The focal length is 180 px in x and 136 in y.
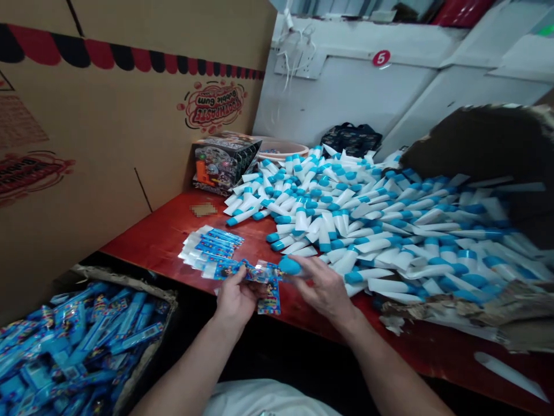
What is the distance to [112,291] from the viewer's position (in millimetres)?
420

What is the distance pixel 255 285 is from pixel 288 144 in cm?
84.9

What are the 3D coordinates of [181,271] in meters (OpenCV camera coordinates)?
(-0.207, 0.183, 0.369)

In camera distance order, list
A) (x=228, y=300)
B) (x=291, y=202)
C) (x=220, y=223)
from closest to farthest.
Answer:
(x=228, y=300), (x=220, y=223), (x=291, y=202)

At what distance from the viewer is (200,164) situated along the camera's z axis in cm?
54.6

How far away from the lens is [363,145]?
800 millimetres

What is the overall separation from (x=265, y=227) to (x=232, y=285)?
0.829 ft

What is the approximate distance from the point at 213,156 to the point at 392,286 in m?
0.60

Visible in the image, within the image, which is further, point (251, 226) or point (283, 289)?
point (251, 226)

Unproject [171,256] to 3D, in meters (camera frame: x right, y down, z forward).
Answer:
(-0.241, 0.148, 0.388)

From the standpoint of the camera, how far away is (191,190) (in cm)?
60.5

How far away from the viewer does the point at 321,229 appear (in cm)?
50.3

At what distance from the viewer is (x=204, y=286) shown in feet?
1.17

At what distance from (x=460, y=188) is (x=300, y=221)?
0.54 meters

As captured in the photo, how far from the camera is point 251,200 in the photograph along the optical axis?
57.6cm

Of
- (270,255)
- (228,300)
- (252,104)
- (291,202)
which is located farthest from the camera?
(252,104)

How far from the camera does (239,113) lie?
696 millimetres

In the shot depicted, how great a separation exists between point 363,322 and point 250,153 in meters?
0.60

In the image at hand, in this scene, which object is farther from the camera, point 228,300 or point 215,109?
point 215,109

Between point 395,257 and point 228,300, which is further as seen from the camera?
point 395,257

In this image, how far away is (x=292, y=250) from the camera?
0.47 meters

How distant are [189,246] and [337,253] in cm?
35.8

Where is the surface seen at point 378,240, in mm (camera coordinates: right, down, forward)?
(244, 108, 486)
